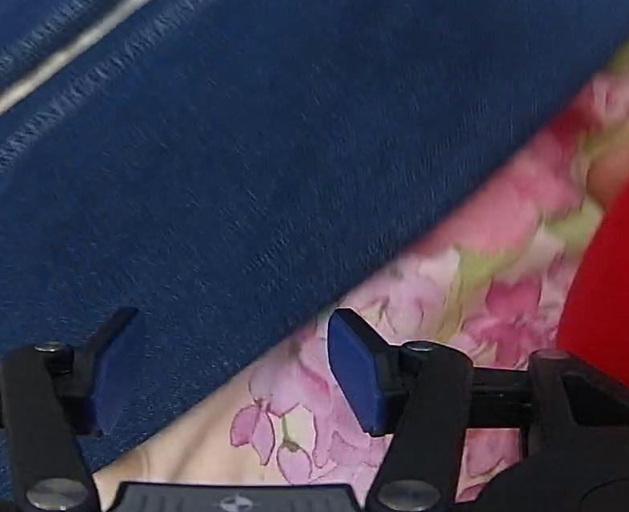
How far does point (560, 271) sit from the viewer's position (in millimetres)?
184

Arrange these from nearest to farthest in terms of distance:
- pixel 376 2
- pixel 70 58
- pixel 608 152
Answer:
pixel 608 152 < pixel 376 2 < pixel 70 58

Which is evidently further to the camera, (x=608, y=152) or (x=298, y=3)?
(x=298, y=3)

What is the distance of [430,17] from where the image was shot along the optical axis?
8.50 inches

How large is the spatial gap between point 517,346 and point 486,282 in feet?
0.077

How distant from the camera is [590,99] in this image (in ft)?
0.640

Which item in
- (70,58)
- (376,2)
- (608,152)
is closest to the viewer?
(608,152)

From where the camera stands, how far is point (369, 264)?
20.1cm

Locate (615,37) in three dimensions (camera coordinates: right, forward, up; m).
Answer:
(0.118, 0.196, 0.078)

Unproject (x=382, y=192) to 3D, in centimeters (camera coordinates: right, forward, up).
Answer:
(2.4, 20.5, 2.1)

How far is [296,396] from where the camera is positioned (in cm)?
19.7

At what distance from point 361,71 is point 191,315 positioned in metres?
0.110

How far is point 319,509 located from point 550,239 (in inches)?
5.90

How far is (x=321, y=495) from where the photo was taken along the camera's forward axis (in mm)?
65

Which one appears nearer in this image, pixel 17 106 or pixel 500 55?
pixel 500 55

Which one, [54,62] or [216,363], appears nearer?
[216,363]

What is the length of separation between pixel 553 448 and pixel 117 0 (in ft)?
0.933

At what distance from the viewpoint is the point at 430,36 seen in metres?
0.214

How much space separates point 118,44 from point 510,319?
20.2 centimetres

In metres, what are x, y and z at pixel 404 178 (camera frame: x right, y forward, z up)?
(0.031, 0.205, 0.026)

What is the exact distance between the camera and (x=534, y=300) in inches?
7.26

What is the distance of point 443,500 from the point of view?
6.5 centimetres

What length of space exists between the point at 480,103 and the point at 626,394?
0.140 m
